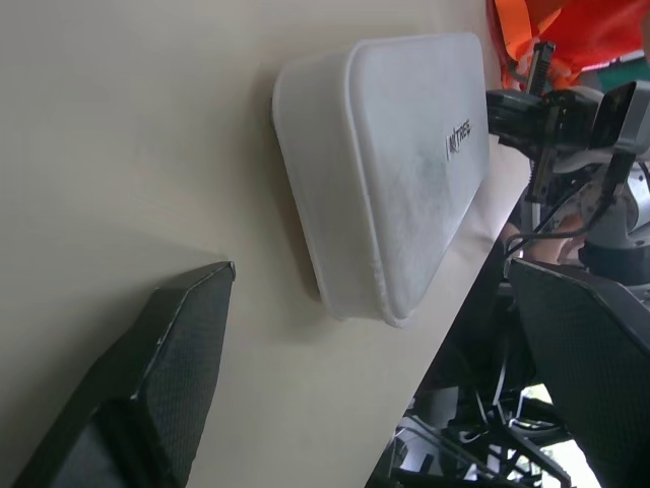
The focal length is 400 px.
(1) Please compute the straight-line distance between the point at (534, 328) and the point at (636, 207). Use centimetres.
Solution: 33 centimeters
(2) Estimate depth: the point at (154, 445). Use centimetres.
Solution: 6 centimeters
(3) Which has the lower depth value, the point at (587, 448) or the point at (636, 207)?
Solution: The point at (587, 448)
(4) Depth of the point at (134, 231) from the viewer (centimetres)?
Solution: 8 centimeters
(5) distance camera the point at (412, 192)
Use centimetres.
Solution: 11 centimeters
